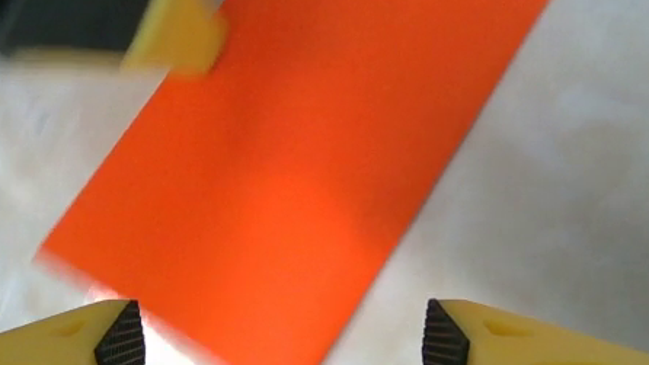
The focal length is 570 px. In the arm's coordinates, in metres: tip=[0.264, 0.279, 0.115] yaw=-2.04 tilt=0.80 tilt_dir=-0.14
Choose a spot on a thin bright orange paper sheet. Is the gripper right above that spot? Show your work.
Thin bright orange paper sheet: pixel (246, 211)
Going straight down, the gripper lands at: (384, 308)
Error right in the image ~ -0.044 m
Error up in the image ~ 0.032 m
Image right, in the arm's axes = (cos(yaw), sin(yaw)) = (cos(-2.04), sin(-2.04)) = (-0.452, -0.892)
Image up, in the arm's axes = (-sin(yaw), cos(yaw)) = (0.892, -0.452)
Move = error right * image right + error up * image up = -0.044 * (-0.452, -0.892) + 0.032 * (0.892, -0.452) = (0.048, 0.025) m
New position = tip + move = (0.264, 0.279) + (0.048, 0.025) = (0.312, 0.304) m
Distance to move = sqrt(0.048**2 + 0.025**2) = 0.054 m
Lined up (within 0.02 m)? 0.054 >= 0.02, so no
